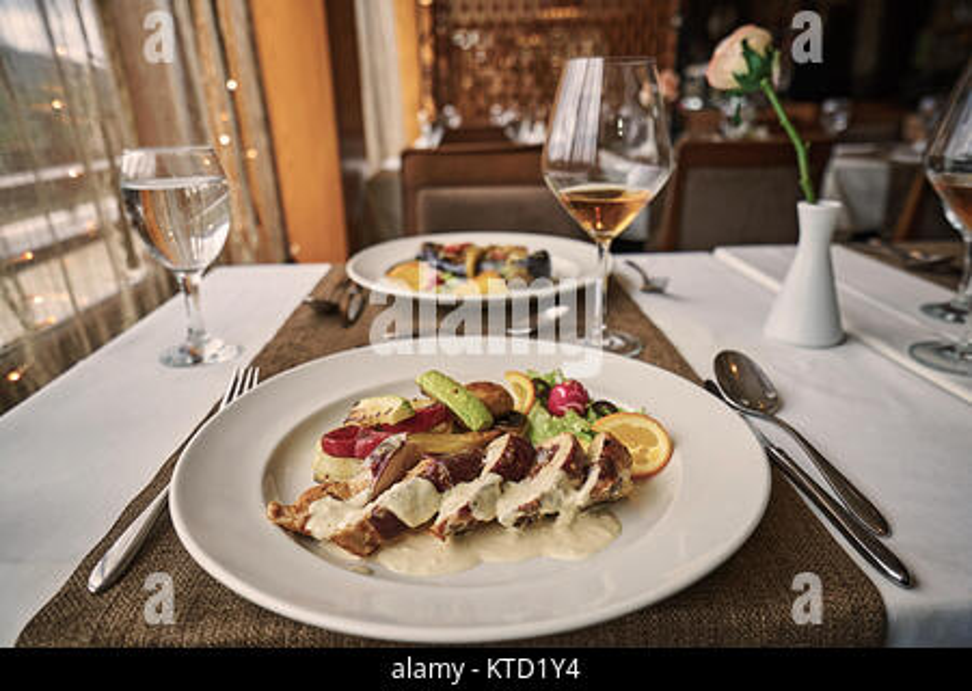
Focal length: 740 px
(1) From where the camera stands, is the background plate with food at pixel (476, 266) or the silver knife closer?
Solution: silver knife
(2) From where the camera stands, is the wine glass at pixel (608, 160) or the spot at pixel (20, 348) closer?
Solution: wine glass at pixel (608, 160)
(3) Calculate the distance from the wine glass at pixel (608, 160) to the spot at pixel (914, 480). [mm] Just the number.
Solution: 325
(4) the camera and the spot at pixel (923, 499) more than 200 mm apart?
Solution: yes
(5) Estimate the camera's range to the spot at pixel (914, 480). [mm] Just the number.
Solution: 431
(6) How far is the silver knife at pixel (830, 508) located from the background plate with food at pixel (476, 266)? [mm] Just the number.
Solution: 491
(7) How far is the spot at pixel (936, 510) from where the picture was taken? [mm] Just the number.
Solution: 402
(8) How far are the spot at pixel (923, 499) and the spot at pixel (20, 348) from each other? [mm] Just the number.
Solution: 1028
